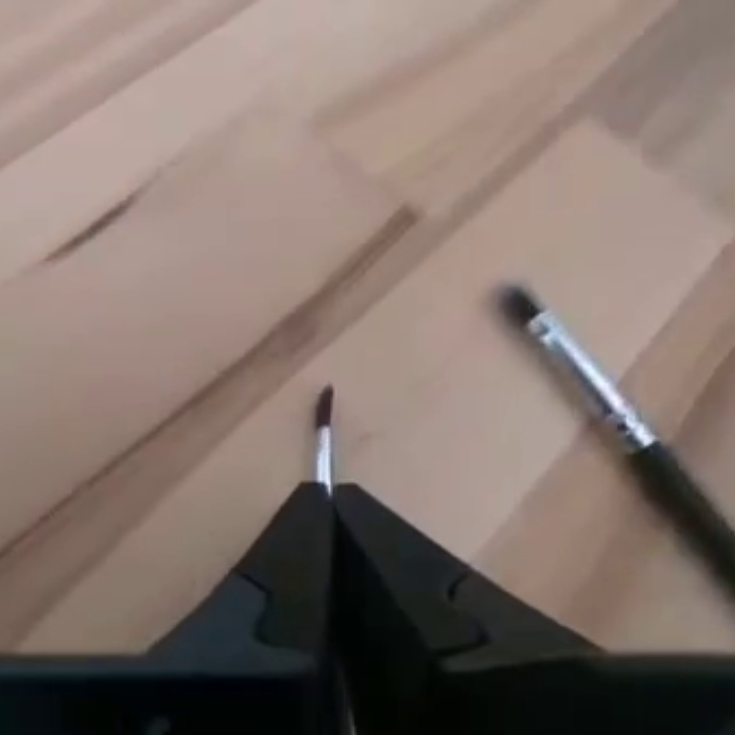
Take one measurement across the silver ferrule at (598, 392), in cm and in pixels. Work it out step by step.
Actual span ≈ 3.1 cm
Edge pixels: (535, 316), (643, 447)
Apparent span = √((643 − 535)² + (447 − 316)²) = 170 px
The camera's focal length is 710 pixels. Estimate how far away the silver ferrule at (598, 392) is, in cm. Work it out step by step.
Depth = focal length × actual span / apparent span = 710 × 3.1 / 170 = 12.9 cm
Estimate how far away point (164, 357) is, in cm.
12.6
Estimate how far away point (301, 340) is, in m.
0.130
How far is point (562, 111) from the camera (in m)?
0.159
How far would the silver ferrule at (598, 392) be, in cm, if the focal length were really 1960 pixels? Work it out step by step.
Depth = focal length × actual span / apparent span = 1960 × 3.1 / 170 = 35.7 cm
